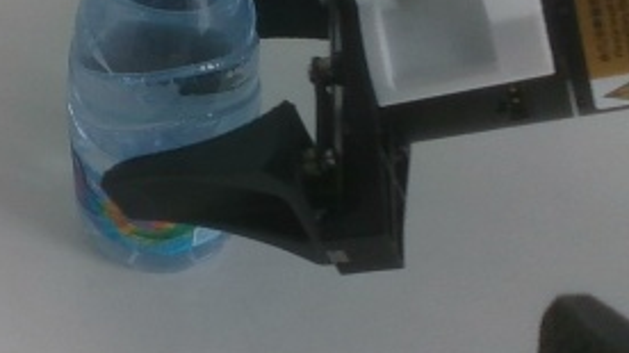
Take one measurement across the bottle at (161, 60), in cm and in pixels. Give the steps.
Physical size ≈ 5.8 cm
Opposite edges: (69, 60), (258, 60)
Size in pixels = 258 - 69 = 189 px
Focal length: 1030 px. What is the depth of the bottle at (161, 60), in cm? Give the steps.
Distance = focal length * physical size / size in pixels = 1030 * 5.8 / 189 = 31.6 cm
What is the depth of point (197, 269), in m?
0.385
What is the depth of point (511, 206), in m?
0.412
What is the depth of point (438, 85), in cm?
26.3
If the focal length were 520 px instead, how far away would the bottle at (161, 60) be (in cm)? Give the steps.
Distance = focal length * physical size / size in pixels = 520 * 5.8 / 189 = 16.0 cm
